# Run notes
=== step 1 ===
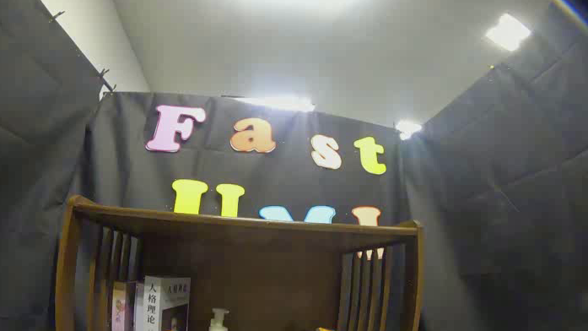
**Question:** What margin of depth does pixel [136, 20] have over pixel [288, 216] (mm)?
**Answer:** 710 mm

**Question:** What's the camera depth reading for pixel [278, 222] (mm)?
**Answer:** 360 mm

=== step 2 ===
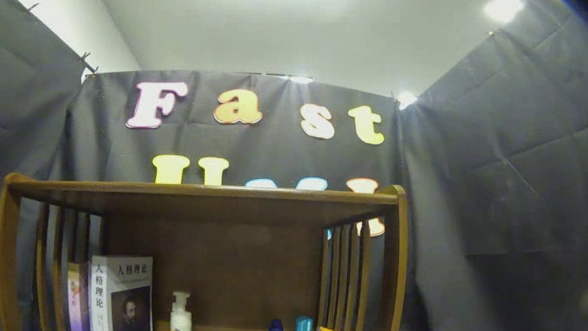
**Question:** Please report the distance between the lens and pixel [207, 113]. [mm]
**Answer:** 1211 mm

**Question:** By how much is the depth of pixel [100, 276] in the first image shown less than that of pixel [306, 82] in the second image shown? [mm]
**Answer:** 1101 mm

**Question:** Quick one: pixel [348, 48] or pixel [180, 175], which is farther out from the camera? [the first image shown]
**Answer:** pixel [348, 48]

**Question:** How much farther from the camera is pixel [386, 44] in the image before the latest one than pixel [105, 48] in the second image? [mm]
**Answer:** 462 mm

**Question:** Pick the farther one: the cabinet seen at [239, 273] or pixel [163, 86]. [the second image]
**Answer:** pixel [163, 86]

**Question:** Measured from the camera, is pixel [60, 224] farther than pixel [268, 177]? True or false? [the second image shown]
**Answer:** false

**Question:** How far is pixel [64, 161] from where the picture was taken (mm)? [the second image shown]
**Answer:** 866 mm

